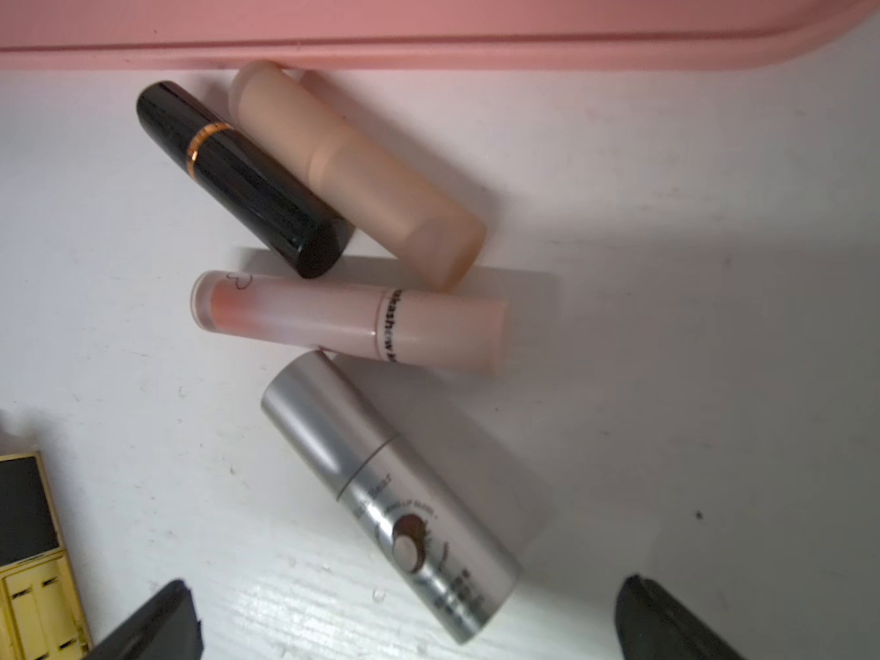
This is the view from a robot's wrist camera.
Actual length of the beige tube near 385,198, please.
It measures roughly 87 mm.
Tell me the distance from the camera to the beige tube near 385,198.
It's 115 mm away.
